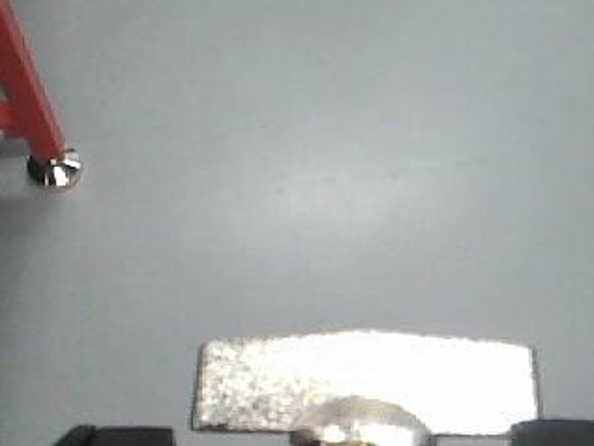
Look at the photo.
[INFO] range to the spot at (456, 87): 142 cm
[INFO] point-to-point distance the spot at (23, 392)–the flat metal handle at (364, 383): 111 cm
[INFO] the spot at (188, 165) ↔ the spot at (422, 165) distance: 35 cm
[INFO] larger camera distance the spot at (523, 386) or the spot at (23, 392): the spot at (23, 392)
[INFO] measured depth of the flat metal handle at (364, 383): 21 cm
